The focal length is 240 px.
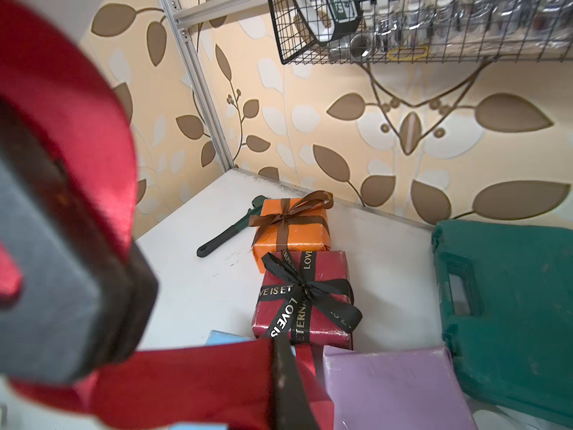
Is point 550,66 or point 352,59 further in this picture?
point 550,66

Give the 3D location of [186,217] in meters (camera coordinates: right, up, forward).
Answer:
(-0.302, -0.006, 0.705)

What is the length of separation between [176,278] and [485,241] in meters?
0.585

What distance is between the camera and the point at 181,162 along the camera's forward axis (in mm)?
779

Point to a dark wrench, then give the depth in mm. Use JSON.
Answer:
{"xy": [229, 230], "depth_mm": 599}

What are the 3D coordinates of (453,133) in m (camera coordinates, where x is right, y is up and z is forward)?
(0.271, 0.125, 0.413)

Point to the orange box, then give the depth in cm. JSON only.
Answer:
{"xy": [292, 230], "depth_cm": 46.4}

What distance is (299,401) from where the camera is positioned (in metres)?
0.065

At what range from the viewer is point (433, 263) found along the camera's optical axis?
451mm

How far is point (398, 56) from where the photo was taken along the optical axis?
10.40 inches

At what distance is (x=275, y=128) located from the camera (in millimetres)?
625

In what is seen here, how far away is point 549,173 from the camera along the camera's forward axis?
382mm

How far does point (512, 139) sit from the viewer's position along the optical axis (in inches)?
14.95

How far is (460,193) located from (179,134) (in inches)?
29.50

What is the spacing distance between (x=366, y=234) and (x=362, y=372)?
0.290 metres

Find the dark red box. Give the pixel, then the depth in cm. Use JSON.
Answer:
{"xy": [307, 294], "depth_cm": 35.6}

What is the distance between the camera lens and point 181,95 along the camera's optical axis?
0.718 m

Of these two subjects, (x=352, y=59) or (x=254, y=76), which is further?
(x=254, y=76)

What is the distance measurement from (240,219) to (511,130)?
0.547m

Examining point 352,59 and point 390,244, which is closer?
point 352,59
